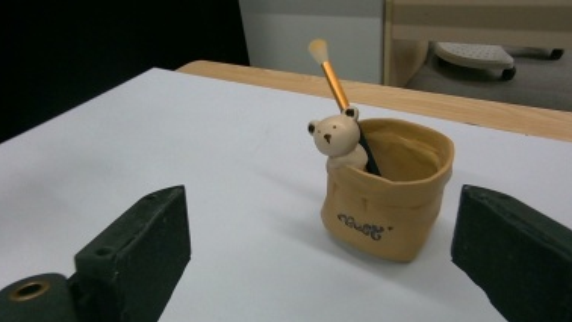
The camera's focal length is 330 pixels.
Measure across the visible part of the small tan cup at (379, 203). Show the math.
True span ≈ 9.4 cm
Endpoints: (365, 250), (406, 121)
Span in the image = √((406 - 365)² + (250 - 121)²) = 135 px
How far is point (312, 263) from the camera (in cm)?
24.0
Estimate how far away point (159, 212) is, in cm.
7.7
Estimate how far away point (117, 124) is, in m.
0.464
